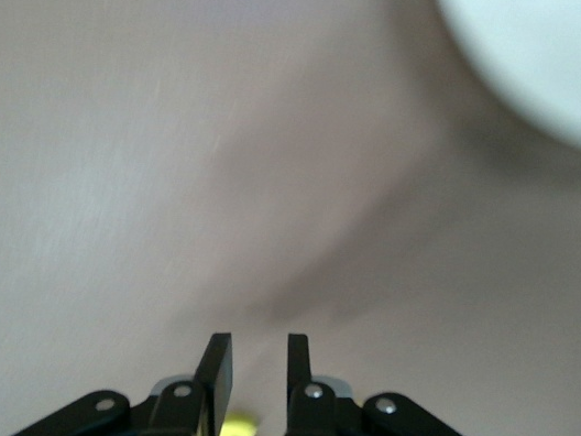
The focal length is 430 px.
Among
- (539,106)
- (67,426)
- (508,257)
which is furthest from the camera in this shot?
(508,257)

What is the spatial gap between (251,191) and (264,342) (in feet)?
0.233

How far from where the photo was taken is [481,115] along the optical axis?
0.602 feet

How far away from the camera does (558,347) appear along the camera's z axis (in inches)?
8.06

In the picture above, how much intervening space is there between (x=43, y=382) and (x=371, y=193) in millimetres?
175

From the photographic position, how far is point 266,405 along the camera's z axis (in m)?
0.204

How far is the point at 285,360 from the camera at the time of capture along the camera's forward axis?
0.201 m

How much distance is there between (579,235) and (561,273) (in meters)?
0.019

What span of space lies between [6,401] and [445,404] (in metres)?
0.208

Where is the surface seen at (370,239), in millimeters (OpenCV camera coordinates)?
(36, 10, 192)

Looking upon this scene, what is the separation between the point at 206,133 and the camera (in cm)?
18.2

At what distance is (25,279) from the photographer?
190mm

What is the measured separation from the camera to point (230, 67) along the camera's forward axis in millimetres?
178

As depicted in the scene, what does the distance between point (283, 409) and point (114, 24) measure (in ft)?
0.616

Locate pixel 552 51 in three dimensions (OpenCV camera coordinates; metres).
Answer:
(0.110, -0.070, 0.175)

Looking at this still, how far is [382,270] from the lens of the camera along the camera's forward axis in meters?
0.195

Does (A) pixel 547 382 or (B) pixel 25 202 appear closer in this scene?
(B) pixel 25 202

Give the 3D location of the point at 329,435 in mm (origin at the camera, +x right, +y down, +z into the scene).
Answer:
(9, 48, 95)

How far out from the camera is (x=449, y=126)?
18.4 cm

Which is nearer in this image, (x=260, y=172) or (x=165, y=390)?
(x=165, y=390)

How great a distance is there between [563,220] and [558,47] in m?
0.076

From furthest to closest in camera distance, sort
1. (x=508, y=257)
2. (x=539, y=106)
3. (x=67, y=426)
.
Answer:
(x=508, y=257) > (x=539, y=106) > (x=67, y=426)

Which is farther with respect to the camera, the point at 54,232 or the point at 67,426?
the point at 54,232
